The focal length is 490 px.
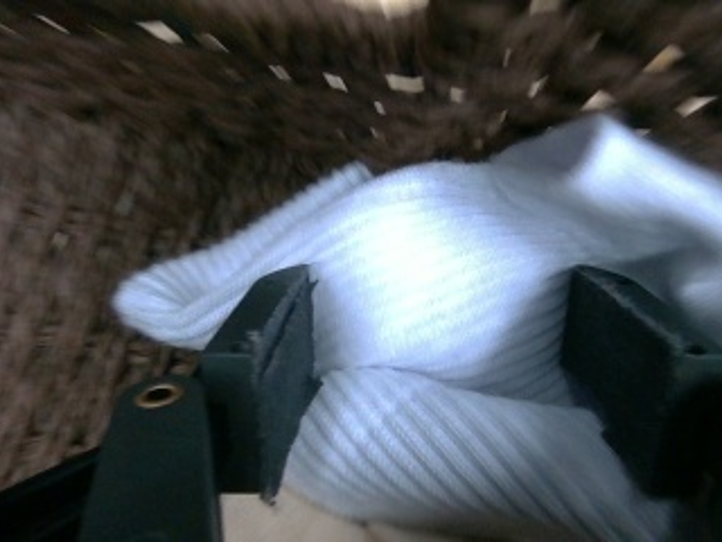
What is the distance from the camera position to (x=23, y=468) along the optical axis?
12.6 centimetres

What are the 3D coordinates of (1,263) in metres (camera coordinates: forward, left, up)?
(0.133, 0.093, 0.002)

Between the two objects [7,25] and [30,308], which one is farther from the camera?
[30,308]

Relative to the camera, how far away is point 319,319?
0.099 metres

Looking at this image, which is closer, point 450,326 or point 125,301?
point 450,326

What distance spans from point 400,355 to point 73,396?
0.284 ft

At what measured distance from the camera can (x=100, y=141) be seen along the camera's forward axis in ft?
0.447

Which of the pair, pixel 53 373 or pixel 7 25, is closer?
pixel 7 25

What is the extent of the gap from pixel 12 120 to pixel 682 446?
0.170 m

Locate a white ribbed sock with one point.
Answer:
[461, 272]

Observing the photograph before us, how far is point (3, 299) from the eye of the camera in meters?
0.132

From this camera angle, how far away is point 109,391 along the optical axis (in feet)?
0.420

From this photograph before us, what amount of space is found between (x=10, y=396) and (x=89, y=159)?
0.208 feet

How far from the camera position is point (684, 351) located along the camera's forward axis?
0.216ft

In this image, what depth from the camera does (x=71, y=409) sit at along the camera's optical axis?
12.8cm

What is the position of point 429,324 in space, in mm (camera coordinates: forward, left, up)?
(97, -14, -11)

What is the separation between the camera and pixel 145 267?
0.126m
